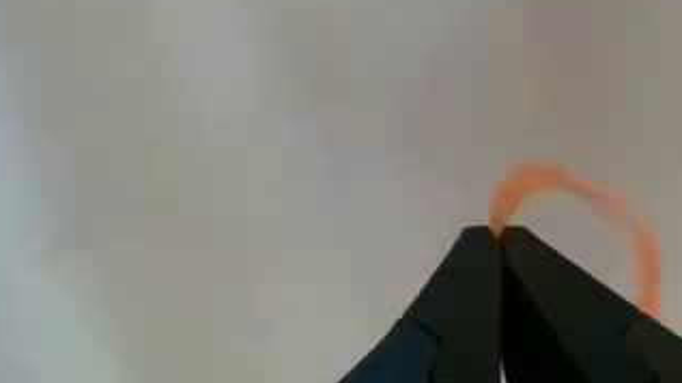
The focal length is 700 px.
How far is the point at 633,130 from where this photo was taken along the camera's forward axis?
16.5 cm

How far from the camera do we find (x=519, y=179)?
0.17 m

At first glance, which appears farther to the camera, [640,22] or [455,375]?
[640,22]

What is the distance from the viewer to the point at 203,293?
20.0 cm

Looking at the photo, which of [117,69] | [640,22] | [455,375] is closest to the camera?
[455,375]

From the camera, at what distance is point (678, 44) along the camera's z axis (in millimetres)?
157

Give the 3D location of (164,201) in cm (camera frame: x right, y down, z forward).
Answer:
(-4.6, 0.2, 19.4)

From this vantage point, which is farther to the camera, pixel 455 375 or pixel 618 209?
pixel 618 209

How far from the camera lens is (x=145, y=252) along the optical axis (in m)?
0.20

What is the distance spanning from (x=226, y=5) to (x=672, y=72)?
111 mm

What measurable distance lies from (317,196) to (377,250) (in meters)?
0.02

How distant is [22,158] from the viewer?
19.8 centimetres

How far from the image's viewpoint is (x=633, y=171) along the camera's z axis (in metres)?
0.17

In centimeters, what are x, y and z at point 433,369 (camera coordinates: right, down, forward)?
(0.9, 1.6, 6.4)

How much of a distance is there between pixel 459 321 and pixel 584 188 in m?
0.11

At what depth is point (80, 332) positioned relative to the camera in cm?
21.0

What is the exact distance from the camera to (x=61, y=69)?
0.19m

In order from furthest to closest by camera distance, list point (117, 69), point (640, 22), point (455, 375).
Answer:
point (117, 69)
point (640, 22)
point (455, 375)

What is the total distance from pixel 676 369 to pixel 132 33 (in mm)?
158

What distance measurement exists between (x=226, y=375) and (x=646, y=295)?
0.12 metres

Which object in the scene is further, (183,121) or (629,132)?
(183,121)

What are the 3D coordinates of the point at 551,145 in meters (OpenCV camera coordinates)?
(0.053, -0.012, 0.170)

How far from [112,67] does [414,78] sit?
78mm
